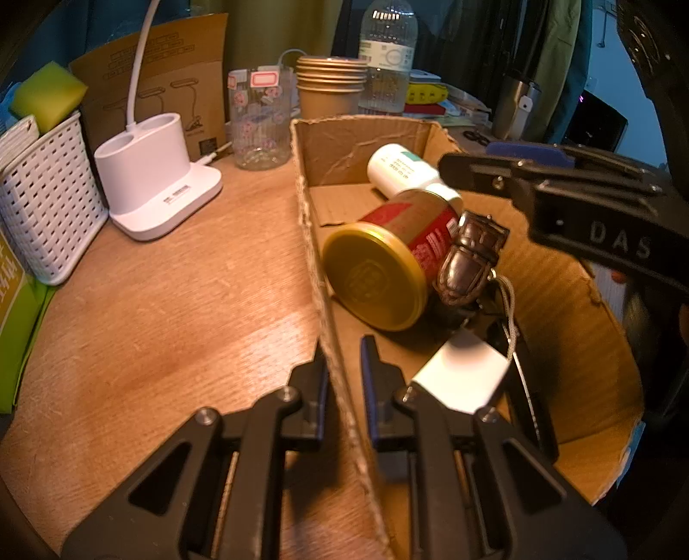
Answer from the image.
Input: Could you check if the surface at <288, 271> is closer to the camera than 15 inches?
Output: Yes.
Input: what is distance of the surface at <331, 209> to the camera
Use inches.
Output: 8.0 inches.
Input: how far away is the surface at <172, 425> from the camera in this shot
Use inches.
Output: 3.8 inches.
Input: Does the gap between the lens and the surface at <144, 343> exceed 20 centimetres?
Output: No.
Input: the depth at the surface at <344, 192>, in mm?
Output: 219 millimetres.
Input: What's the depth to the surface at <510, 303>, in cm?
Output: 13.7 centimetres.
